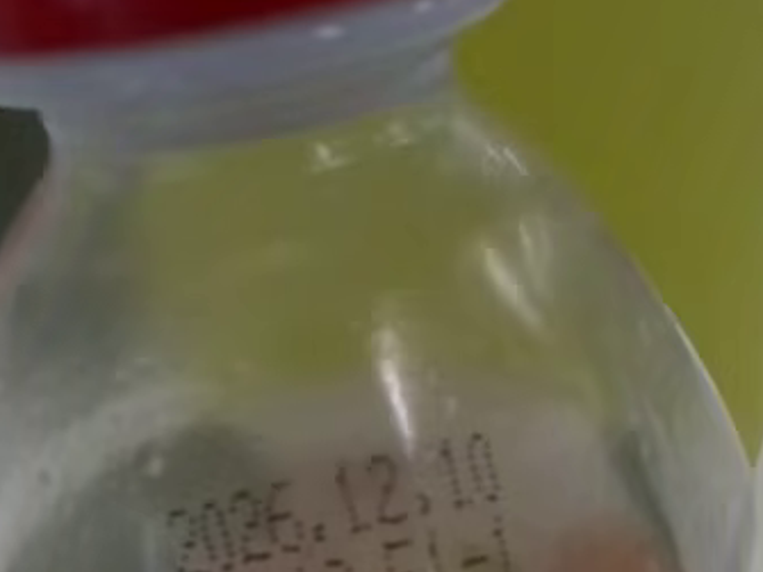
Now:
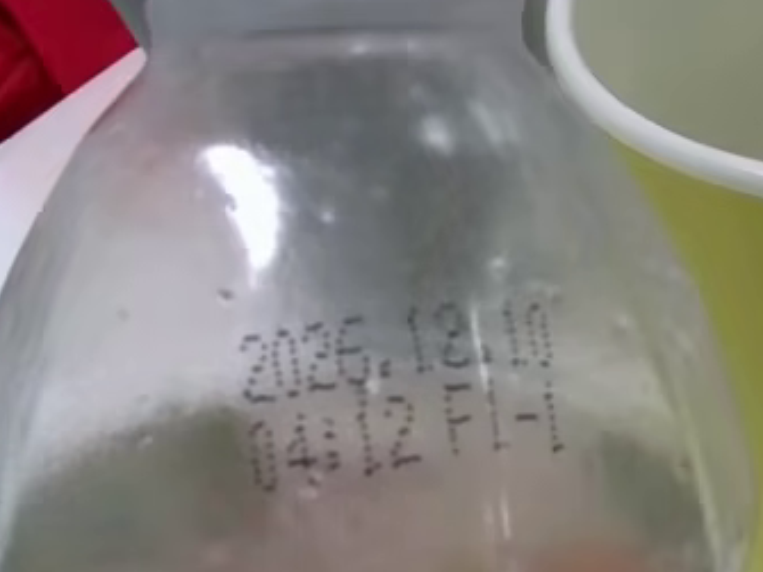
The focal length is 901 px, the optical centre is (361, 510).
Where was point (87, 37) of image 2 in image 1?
out of view
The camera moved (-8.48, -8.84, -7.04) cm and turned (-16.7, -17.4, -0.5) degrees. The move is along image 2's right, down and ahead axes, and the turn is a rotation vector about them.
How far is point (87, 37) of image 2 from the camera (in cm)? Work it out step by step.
Match in image 1: out of view, so can't triangulate
Depth by eye ≈ 96.4 cm
